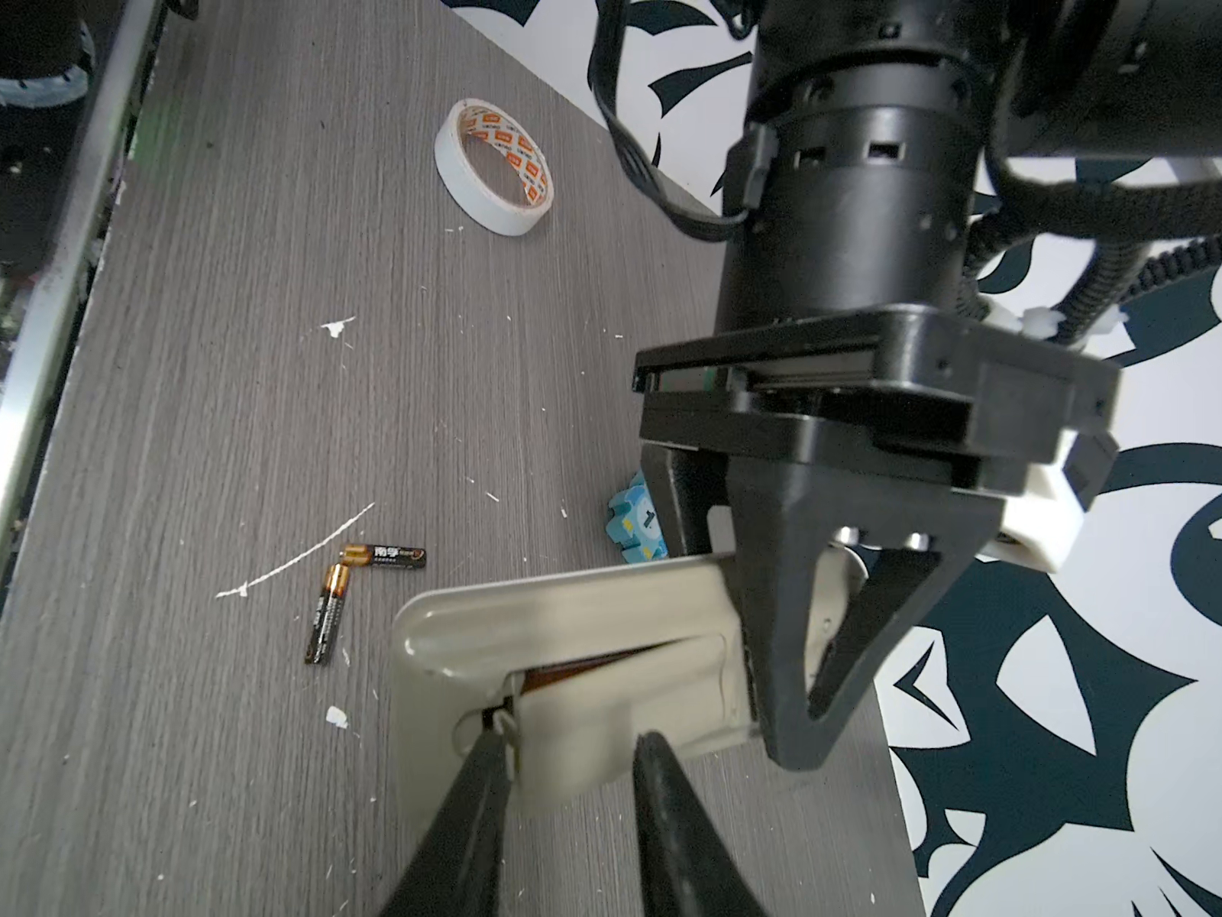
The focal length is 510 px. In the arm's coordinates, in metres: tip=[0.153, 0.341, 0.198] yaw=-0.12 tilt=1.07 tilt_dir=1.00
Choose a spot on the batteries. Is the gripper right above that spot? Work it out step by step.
Batteries: at (385, 556)
Spot straight below the gripper: (515, 754)
Offset right in the image ≈ 0.021 m, after correcting for the viewing angle (in raw pixels, the point is left of the landing spot)
Offset up in the image ≈ 0.080 m
Image right, in the arm's axes = (cos(yaw), sin(yaw)) = (cos(-0.12), sin(-0.12)) = (0.993, -0.120)
Image up, in the arm's axes = (-sin(yaw), cos(yaw)) = (0.120, 0.993)
Move = offset right × image right + offset up × image up = 0.021 × (0.993, -0.120) + 0.080 × (0.120, 0.993) = (0.030, 0.077) m
New position = tip + move = (0.153, 0.341) + (0.030, 0.077) = (0.183, 0.418) m
Length of the move = √(0.030² + 0.077²) = 0.083 m
Lined up (within 0.02 m)? 0.083 ≥ 0.02, so no
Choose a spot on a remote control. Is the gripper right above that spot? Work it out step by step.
Remote control: at (573, 626)
Spot straight below the gripper: (515, 754)
Offset right in the image ≈ 0.008 m
Offset up in the image ≈ 0.024 m
Image right, in the arm's axes = (cos(yaw), sin(yaw)) = (cos(-0.12), sin(-0.12)) = (0.993, -0.120)
Image up, in the arm's axes = (-sin(yaw), cos(yaw)) = (0.120, 0.993)
Move = offset right × image right + offset up × image up = 0.008 × (0.993, -0.120) + 0.024 × (0.120, 0.993) = (0.011, 0.023) m
New position = tip + move = (0.153, 0.341) + (0.011, 0.023) = (0.164, 0.364) m
Length of the move = √(0.011² + 0.023²) = 0.025 m
Lined up (within 0.02 m)? 0.025 ≥ 0.02, so no
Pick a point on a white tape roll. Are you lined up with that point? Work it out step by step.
White tape roll: at (495, 167)
Spot straight below the gripper: (515, 754)
Offset right in the image ≈ 0.060 m, after correcting for the viewing angle (in raw pixels, the point is left of the landing spot)
Offset up in the image ≈ 0.388 m
Image right, in the arm's axes = (cos(yaw), sin(yaw)) = (cos(-0.12), sin(-0.12)) = (0.993, -0.120)
Image up, in the arm's axes = (-sin(yaw), cos(yaw)) = (0.120, 0.993)
Move = offset right × image right + offset up × image up = 0.060 × (0.993, -0.120) + 0.388 × (0.120, 0.993) = (0.106, 0.378) m
New position = tip + move = (0.153, 0.341) + (0.106, 0.378) = (0.259, 0.719) m
Length of the move = √(0.106² + 0.378²) = 0.393 m
Lined up (within 0.02 m)? 0.393 ≥ 0.02, so no
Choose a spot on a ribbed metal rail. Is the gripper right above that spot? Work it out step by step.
Ribbed metal rail: at (4, 444)
Spot straight below the gripper: (515, 754)
Offset right in the image ≈ -0.126 m
Offset up in the image ≈ 0.098 m
Image right, in the arm's axes = (cos(yaw), sin(yaw)) = (cos(-0.12), sin(-0.12)) = (0.993, -0.120)
Image up, in the arm's axes = (-sin(yaw), cos(yaw)) = (0.120, 0.993)
Move = offset right × image right + offset up × image up = -0.126 × (0.993, -0.120) + 0.098 × (0.120, 0.993) = (-0.113, 0.112) m
New position = tip + move = (0.153, 0.341) + (-0.113, 0.112) = (0.040, 0.453) m
Length of the move = √((-0.113)² + 0.112²) = 0.159 m
Lined up (within 0.02 m)? 0.159 ≥ 0.02, so no
